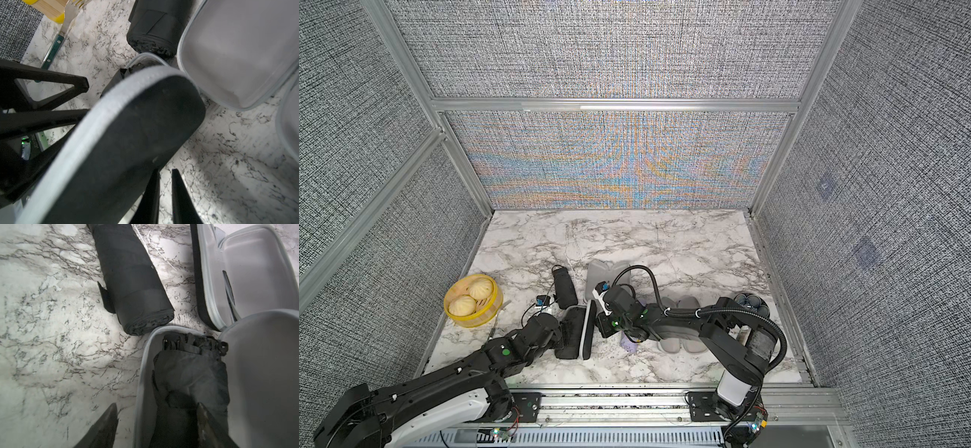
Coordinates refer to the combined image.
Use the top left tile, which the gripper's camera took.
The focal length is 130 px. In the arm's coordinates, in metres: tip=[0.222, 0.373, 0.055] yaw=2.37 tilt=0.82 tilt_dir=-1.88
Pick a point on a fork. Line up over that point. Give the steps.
Fork: at (67, 10)
Where the gripper would land: (185, 166)
Error right in the picture ≈ -0.245 m
Error up in the picture ≈ 0.272 m
Picture right, in the arm's axes = (cos(yaw), sin(yaw)) = (cos(2.37), sin(2.37)) = (-0.717, 0.697)
Picture up, in the arm's axes = (-sin(yaw), cos(yaw)) = (-0.697, -0.717)
Move = error right × picture right + error up × picture up = -0.245 × (-0.717, 0.697) + 0.272 × (-0.697, -0.717) = (-0.014, -0.366) m
Target = tip + move = (0.222, 0.373) + (-0.014, -0.366) = (0.208, 0.007) m
Length of the move = √((-0.014)² + (-0.366)²) = 0.366 m
Lined up before the move (within 0.02 m)? 0.366 ≥ 0.02, so no
